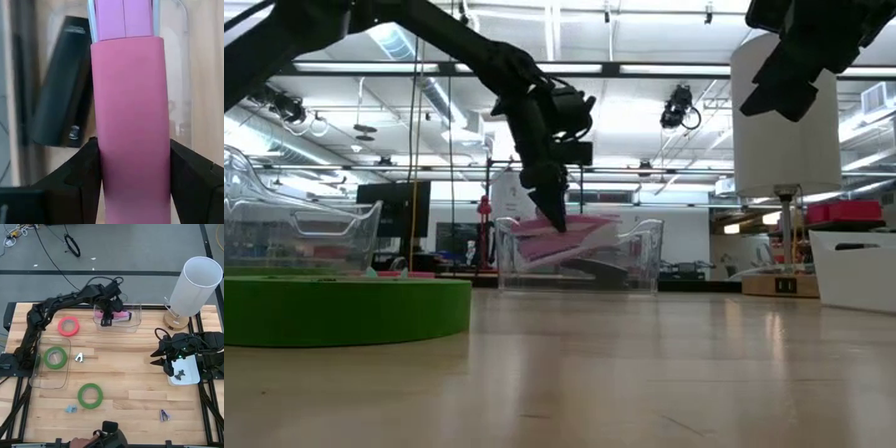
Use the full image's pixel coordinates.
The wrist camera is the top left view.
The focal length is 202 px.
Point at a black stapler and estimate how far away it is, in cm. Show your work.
Pixel: (61, 93)
Opposite edges: (53, 146), (78, 17)
Size in the image = √((78 - 53)² + (146 - 17)²) = 131 px
Physical size ≈ 10.9 cm
Distance = focal length · physical size / size in the image = 202 · 10.9 / 131 = 16.8 cm
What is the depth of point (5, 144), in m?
0.207
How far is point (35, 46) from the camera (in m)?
0.211
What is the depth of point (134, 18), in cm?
8.5
